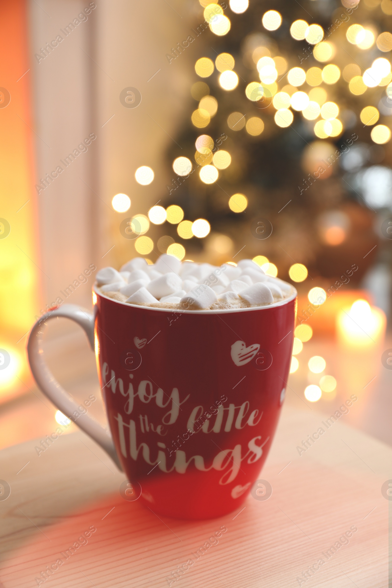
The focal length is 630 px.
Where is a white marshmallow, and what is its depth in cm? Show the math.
Pixel: (199, 297)
Edge pixels: (180, 302), (215, 294)
Size in pixels = √((215 - 180)² + (302 - 294)²) = 36 px
Physical size ≈ 1.5 cm
Depth = focal length × physical size / size in pixels = 630 × 1.5 / 36 = 26.2 cm
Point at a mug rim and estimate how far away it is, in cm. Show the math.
Pixel: (201, 312)
Edge pixels: (92, 289), (289, 301)
Size in pixels = √((289 - 92)² + (301 - 289)²) = 197 px
Physical size ≈ 8.4 cm
Depth = focal length × physical size / size in pixels = 630 × 8.4 / 197 = 26.9 cm
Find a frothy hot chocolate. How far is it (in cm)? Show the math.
Pixel: (191, 284)
Edge pixels: (97, 280), (293, 289)
Size in pixels = √((293 - 97)² + (289 - 280)²) = 196 px
Physical size ≈ 9.0 cm
Depth = focal length × physical size / size in pixels = 630 × 9.0 / 196 = 28.9 cm
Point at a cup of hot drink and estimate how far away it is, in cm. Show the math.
Pixel: (183, 377)
Edge pixels: (173, 257), (192, 518)
Size in pixels = √((192 - 173)² + (518 - 257)²) = 262 px
Physical size ≈ 11.7 cm
Depth = focal length × physical size / size in pixels = 630 × 11.7 / 262 = 28.1 cm
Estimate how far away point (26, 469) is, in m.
0.327
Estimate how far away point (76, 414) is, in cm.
30.8
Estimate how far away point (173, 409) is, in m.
0.275
